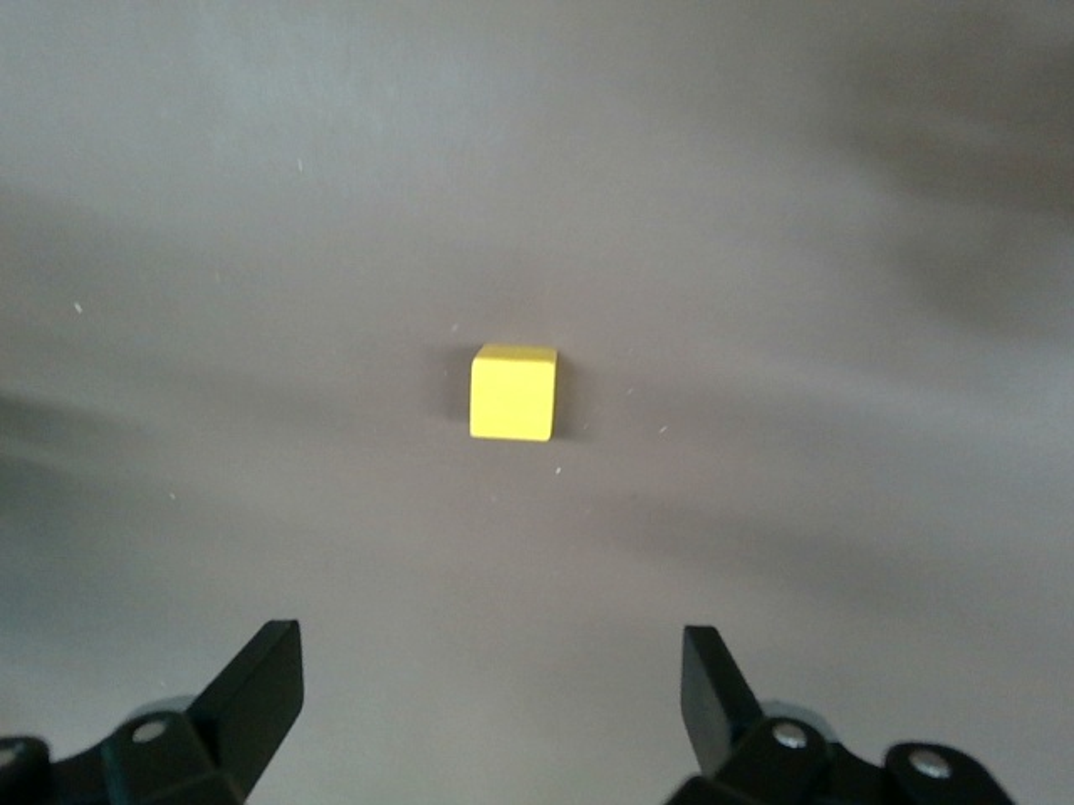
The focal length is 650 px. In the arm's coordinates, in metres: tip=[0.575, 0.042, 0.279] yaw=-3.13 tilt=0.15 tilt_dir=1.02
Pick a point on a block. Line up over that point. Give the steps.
Block: at (510, 393)
Spot straight below the gripper: (549, 412)
Offset right in the picture ≈ -0.023 m
Offset up in the picture ≈ 0.012 m
Picture right, in the arm's axes = (cos(yaw), sin(yaw)) = (cos(-3.13), sin(-3.13)) = (-1.000, -0.012)
Picture up, in the arm's axes = (-sin(yaw), cos(yaw)) = (0.012, -1.000)
Move = offset right · picture right + offset up · picture up = -0.023 · (-1.000, -0.012) + 0.012 · (0.012, -1.000) = (0.023, -0.012) m
Target = tip + move = (0.575, 0.042) + (0.023, -0.012) = (0.598, 0.030) m
Length of the move = √(0.023² + (-0.012)²) = 0.026 m
Lined up to begin with (within 0.02 m)? 0.026 ≥ 0.02, so no
